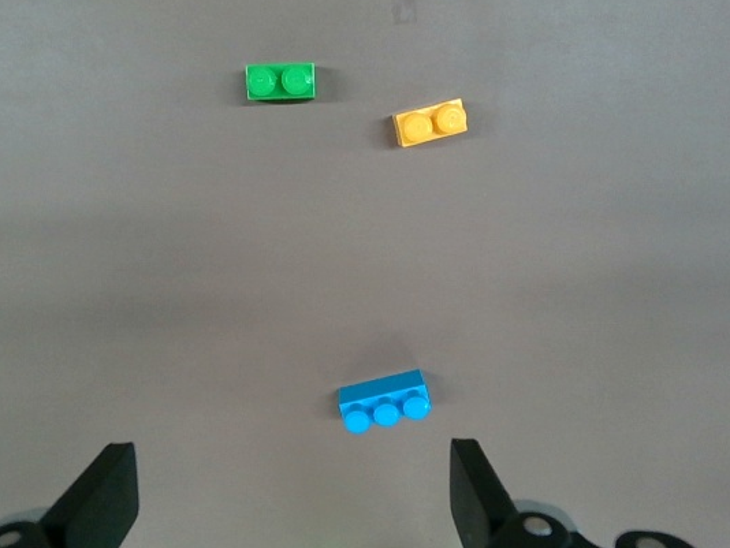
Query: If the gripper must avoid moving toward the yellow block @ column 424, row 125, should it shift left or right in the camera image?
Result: left
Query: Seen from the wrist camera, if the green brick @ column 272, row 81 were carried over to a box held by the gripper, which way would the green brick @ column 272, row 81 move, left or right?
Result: right
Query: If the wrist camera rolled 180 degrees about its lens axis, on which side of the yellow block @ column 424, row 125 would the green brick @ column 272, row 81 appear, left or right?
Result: right
